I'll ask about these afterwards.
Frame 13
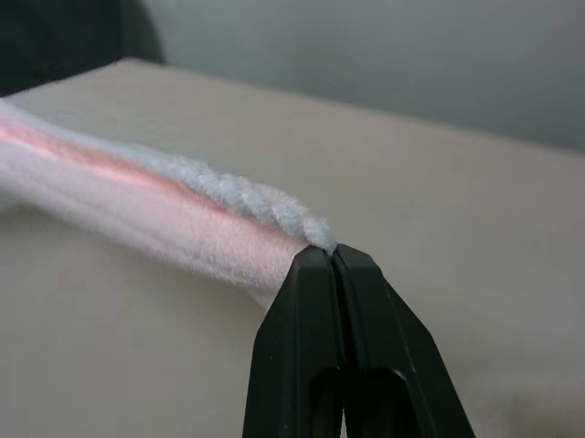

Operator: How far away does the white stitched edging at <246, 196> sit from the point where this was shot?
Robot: 0.106 meters
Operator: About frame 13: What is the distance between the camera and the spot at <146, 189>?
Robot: 0.132 meters
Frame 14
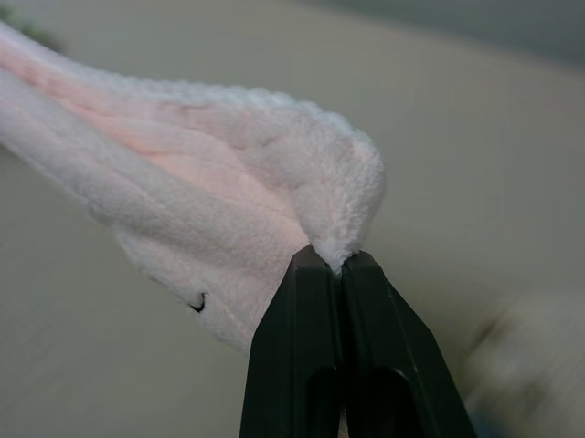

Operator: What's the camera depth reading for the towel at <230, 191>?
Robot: 0.116 meters
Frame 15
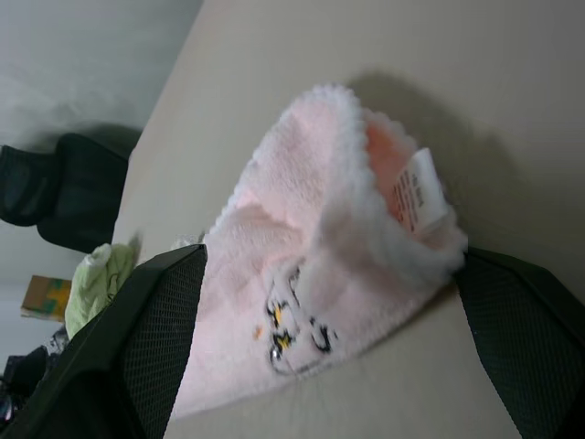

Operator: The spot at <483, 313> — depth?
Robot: 0.084 meters
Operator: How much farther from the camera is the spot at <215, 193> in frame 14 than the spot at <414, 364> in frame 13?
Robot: 0.056 meters
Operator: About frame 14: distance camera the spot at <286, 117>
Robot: 0.109 meters
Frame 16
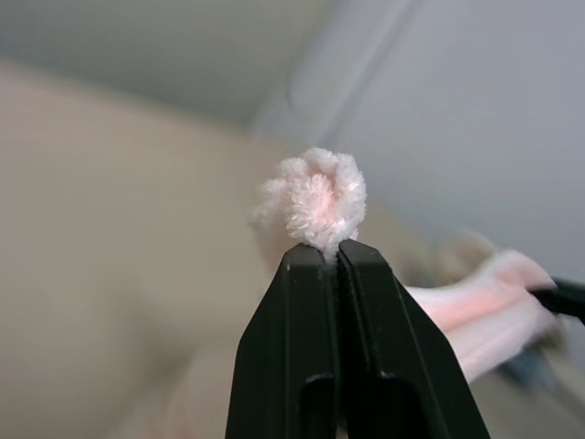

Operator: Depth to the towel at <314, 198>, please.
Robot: 0.097 meters
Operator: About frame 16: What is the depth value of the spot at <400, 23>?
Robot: 0.925 meters
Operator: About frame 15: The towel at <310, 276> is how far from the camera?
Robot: 0.117 meters
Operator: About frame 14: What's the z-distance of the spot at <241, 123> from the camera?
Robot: 0.118 meters
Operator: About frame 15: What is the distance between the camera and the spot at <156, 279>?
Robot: 0.072 meters
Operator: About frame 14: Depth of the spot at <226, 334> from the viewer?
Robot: 0.103 meters
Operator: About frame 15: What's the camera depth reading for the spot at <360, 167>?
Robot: 0.105 meters
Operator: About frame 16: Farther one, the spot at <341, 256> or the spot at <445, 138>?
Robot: the spot at <445, 138>
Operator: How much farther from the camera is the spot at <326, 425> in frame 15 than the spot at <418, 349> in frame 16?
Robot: 0.071 meters
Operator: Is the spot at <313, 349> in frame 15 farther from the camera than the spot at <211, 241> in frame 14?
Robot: yes
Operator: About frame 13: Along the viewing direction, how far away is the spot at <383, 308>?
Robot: 0.068 meters
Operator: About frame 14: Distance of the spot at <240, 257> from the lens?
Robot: 0.106 meters
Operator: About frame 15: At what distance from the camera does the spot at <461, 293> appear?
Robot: 0.092 meters
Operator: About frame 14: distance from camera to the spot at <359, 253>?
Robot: 0.083 meters
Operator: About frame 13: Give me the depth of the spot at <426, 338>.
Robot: 0.065 meters
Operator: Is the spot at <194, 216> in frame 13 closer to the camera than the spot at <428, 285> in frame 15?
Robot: no
